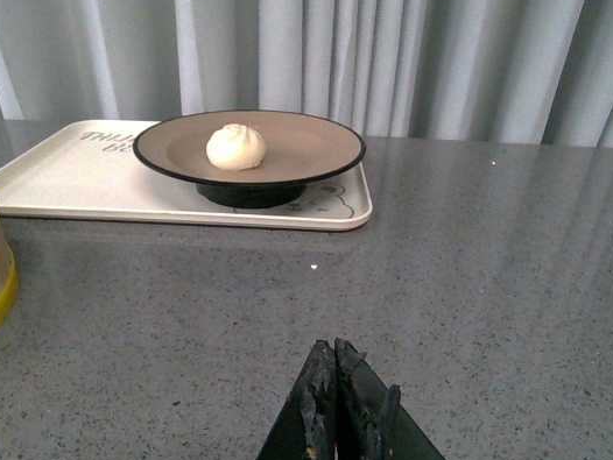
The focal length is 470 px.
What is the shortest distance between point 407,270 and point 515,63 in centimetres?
43.1

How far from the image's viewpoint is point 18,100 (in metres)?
0.66

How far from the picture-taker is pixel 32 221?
1.317 ft

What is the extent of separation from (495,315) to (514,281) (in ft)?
0.17

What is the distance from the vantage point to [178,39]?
0.60m

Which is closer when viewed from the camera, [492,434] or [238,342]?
[492,434]

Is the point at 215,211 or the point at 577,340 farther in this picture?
the point at 215,211

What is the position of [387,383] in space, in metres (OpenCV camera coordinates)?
(0.045, 0.085, 0.255)

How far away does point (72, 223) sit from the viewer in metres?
0.40

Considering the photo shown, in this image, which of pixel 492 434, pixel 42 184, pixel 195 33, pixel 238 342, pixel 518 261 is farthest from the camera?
pixel 195 33

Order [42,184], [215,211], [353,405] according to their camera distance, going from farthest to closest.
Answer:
[42,184] → [215,211] → [353,405]

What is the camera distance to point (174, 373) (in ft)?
0.83

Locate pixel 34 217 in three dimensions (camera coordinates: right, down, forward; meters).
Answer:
(-0.246, -0.012, 0.405)

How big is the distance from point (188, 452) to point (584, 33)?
0.68 meters

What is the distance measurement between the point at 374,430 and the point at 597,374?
0.854 feet

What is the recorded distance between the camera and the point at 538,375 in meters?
0.27

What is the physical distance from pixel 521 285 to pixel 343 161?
0.615ft

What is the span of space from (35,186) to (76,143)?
148mm

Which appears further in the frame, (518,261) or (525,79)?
(525,79)

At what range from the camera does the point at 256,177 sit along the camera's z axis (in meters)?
0.45

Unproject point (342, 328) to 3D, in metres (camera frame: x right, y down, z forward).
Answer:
(0.022, 0.063, 0.294)

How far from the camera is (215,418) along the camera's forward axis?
0.743 ft

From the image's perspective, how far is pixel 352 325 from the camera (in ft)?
0.98
